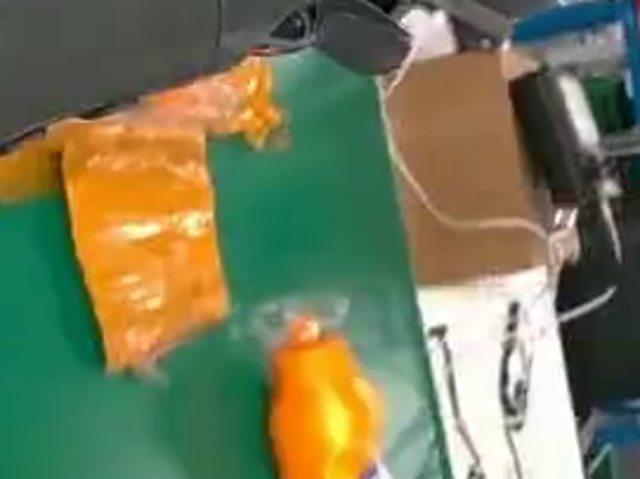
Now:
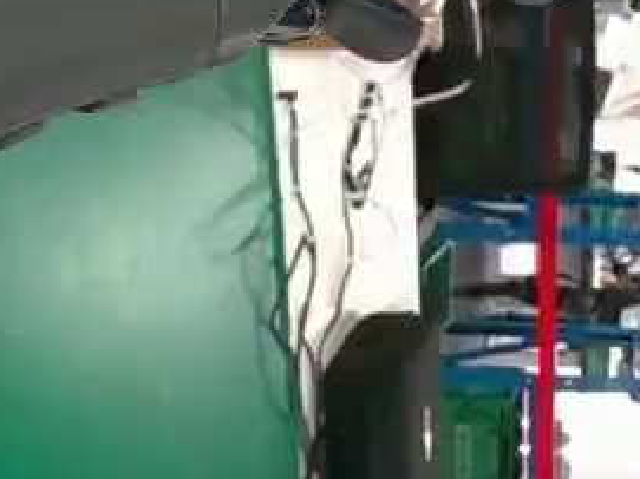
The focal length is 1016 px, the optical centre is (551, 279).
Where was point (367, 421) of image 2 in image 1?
out of view
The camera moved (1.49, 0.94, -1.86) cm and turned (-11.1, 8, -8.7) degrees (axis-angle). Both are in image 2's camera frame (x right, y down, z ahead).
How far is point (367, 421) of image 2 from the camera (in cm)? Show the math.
In image 1: out of view, so can't triangulate
Depth ≈ 111.9 cm
